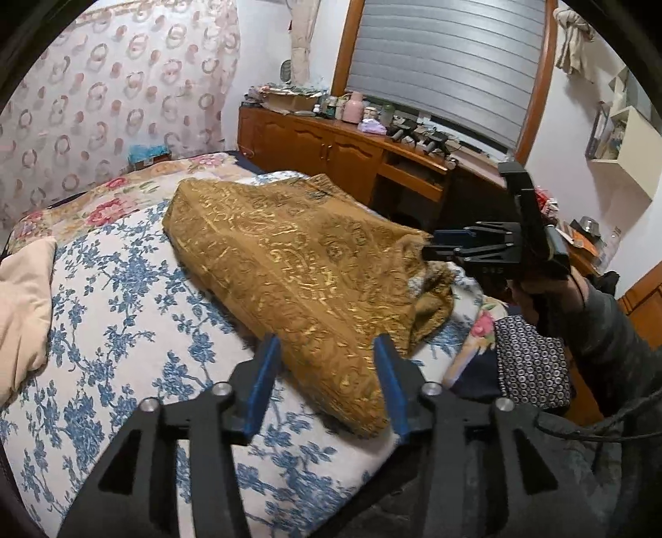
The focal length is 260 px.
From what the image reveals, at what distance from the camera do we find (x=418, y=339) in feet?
0.82

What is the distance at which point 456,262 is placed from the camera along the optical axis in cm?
25.2

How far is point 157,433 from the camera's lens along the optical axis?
0.174 ft

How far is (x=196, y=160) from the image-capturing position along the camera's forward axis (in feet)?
4.06

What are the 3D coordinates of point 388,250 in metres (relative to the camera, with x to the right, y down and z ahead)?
(0.073, -0.031, 0.306)

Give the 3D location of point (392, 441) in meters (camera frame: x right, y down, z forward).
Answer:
(0.052, 0.134, 0.170)

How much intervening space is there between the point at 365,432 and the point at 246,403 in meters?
0.12

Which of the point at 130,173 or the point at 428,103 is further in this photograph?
the point at 428,103

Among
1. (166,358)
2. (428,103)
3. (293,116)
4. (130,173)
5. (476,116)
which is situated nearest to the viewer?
(166,358)

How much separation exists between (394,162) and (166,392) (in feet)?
4.62

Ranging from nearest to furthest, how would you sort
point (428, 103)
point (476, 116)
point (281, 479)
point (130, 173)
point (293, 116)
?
1. point (281, 479)
2. point (130, 173)
3. point (476, 116)
4. point (428, 103)
5. point (293, 116)

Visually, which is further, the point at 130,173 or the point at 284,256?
the point at 130,173

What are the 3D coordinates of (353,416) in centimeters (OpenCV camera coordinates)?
(1.7, 9.7, 15.7)

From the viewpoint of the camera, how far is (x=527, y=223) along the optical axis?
0.604ft

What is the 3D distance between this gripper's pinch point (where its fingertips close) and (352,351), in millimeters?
54

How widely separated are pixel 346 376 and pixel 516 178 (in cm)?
22.3

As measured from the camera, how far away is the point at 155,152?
142.5 cm

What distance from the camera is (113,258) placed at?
0.816 ft

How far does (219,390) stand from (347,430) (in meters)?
0.14

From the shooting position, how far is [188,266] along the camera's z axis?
0.25 metres

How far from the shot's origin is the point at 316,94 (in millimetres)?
1551

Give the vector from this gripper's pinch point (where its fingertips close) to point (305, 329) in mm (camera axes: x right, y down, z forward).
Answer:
(-16, 4, 51)

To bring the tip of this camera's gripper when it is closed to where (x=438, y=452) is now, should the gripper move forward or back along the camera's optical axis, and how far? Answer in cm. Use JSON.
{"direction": "back", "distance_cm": 8.0}

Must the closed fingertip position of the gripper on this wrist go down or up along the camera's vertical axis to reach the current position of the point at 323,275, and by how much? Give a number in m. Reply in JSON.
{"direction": "up", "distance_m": 0.035}

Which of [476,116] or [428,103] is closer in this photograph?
[476,116]

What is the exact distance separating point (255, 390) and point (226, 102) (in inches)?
94.87

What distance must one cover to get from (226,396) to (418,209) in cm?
172.1
